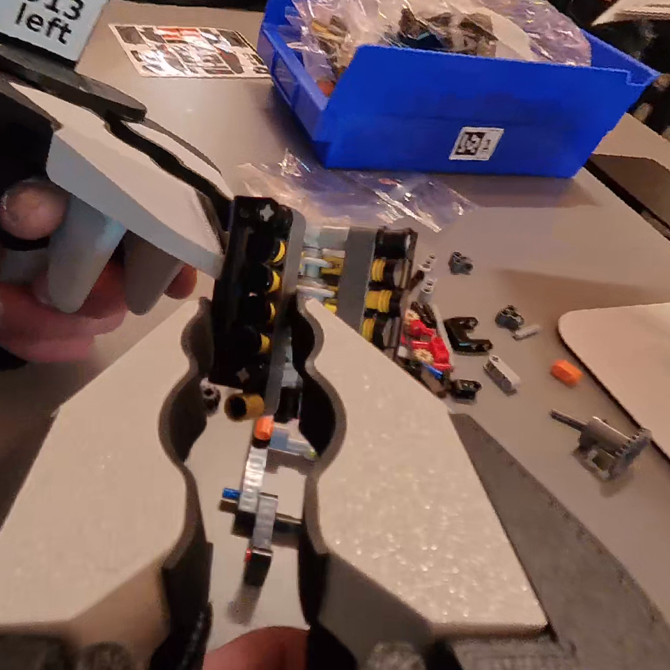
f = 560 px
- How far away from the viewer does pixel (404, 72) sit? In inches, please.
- 17.4 in
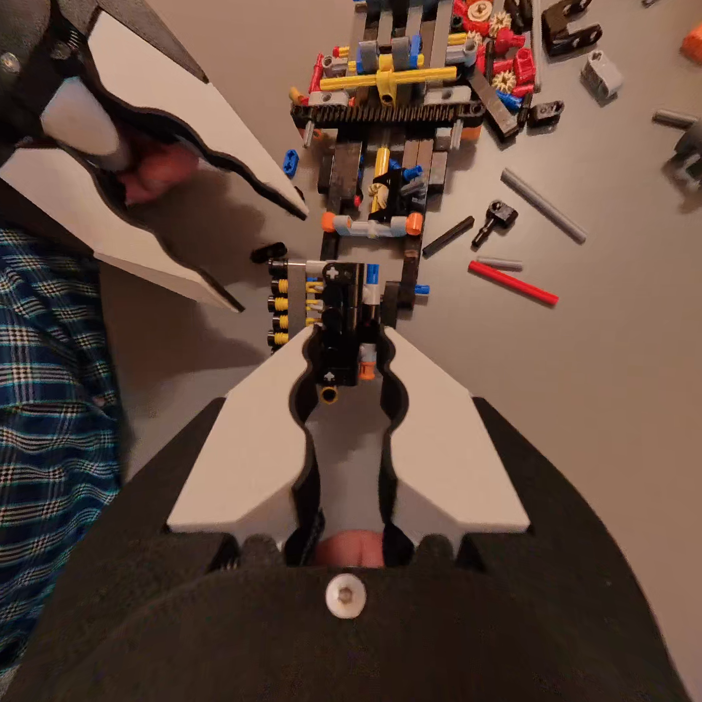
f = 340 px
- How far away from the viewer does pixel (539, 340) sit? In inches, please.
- 6.9 in
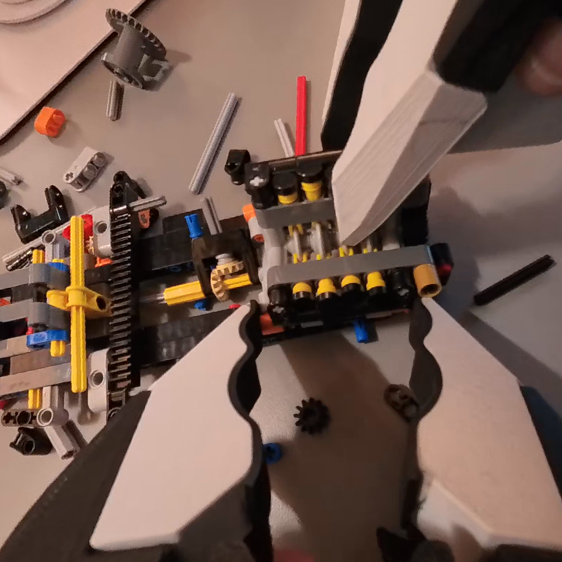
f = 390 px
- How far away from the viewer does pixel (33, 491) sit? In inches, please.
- 6.5 in
